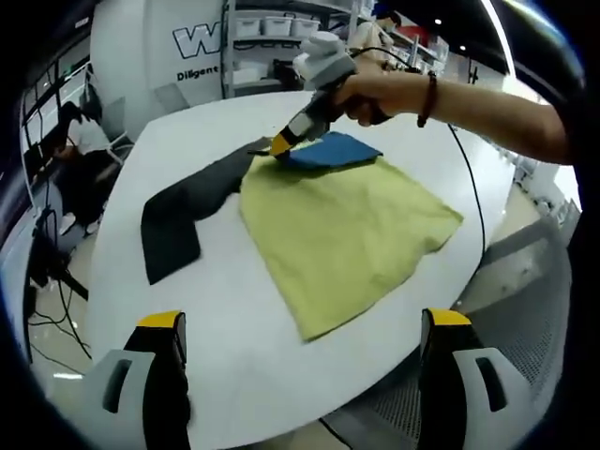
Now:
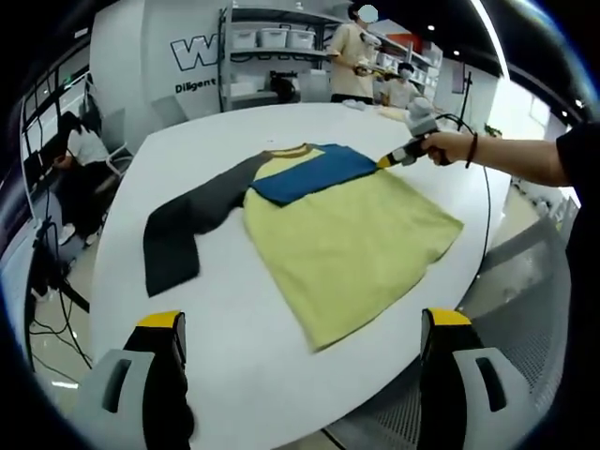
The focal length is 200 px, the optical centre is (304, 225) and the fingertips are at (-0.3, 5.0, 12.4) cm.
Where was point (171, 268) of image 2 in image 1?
[170, 255]
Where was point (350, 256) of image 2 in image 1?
[344, 243]
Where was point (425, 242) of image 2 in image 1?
[422, 232]
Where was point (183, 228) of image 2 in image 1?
[180, 214]
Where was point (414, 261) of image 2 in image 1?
[410, 251]
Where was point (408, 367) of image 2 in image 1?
[405, 360]
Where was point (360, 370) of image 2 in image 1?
[353, 362]
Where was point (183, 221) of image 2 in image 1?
[179, 208]
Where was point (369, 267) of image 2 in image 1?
[364, 255]
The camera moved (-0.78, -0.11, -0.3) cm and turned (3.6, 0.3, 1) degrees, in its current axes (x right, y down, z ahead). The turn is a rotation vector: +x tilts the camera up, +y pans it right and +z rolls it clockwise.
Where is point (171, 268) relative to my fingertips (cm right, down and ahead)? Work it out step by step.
Match in image 1: (170, 255)
Lens distortion: too large to triangulate
Estimated depth: about 22.1 cm
Right of the camera: about -17.9 cm
Down from the camera: about 5.8 cm
Offset = (right, down, depth) - fingertips = (-17.9, 5.8, 22.1) - (-0.3, 5.0, 12.4) = (-17.6, 0.8, 9.7) cm
Would the fingertips close on that exact spot? no
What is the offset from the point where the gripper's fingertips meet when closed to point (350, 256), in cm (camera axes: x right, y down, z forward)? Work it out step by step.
Match in image 1: (344, 243)
Lens distortion: small
Corrected for the turn = (344, 243) rotated by (-3.6, -0.3, -1) degrees = (344, 255)
Disparity in x = 344 - 350 = -6 px, too small to triangulate
Estimated depth: about 25.9 cm
Right of the camera: about 6.1 cm
Down from the camera: about 4.1 cm
Offset = (right, down, depth) - fingertips = (6.1, 4.1, 25.9) - (-0.3, 5.0, 12.4) = (6.4, -0.9, 13.5) cm
Would the fingertips close on that exact spot? no
